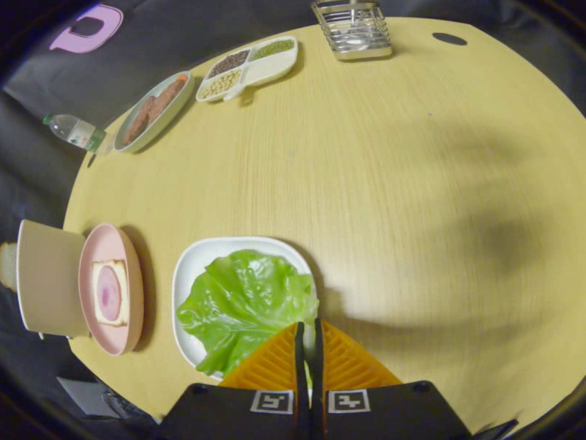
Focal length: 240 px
In this picture, how far from the camera is the pink round plate seen at (131, 327)? A rough figure will do.
Answer:
205 mm.
Which is the more distant of the white rounded tray seen at (189, 269) and the crinkled bright-green lettuce leaf seen at (241, 303)?
Answer:
The white rounded tray.
Is the pale wood-grain tabletop seen at (426, 181) nearer than 100 mm to the camera or not? Answer yes or no.
Answer:
No.
what depth is the spot at (255, 296) at
A rough figure will do.
Answer:
164 mm.
Is the spot at (211, 195) more in the foreground than the spot at (123, 140)? Answer yes or no.
Answer:
Yes.
